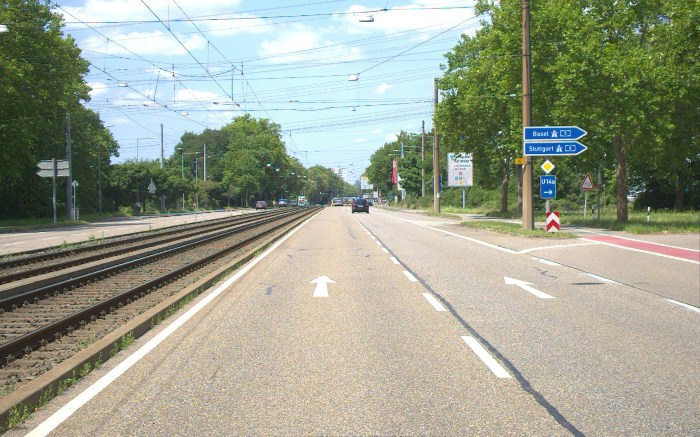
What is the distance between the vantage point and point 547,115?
5618 centimetres

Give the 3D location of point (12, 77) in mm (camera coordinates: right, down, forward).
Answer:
(-18520, -7546, 69109)

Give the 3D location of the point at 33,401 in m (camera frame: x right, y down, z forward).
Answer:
(-2.14, 1.27, 8.51)

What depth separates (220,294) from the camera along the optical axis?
62.2 feet

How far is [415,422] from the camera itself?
8.46 meters

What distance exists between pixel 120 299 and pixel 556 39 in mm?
37969

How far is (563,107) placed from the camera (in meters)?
57.8

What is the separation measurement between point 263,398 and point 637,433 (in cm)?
281

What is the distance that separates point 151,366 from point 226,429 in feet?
9.85

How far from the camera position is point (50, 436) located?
25.5 ft

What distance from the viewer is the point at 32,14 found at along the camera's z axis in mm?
78130

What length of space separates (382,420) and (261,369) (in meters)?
2.60

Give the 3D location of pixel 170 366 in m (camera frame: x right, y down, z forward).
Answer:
(-1.56, 1.34, 11.02)

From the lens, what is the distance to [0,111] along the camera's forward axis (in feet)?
255

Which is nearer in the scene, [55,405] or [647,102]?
[55,405]

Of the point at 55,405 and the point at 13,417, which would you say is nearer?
the point at 13,417

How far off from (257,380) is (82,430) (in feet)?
8.24

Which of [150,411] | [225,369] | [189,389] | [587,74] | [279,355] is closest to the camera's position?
[150,411]

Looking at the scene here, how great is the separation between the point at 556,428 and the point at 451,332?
5.75 meters

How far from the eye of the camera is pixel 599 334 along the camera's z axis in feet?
46.3

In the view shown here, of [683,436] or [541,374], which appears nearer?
[683,436]

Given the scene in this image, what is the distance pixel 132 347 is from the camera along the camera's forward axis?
476 inches

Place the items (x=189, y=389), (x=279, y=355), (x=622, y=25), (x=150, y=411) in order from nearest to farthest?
1. (x=150, y=411)
2. (x=189, y=389)
3. (x=279, y=355)
4. (x=622, y=25)
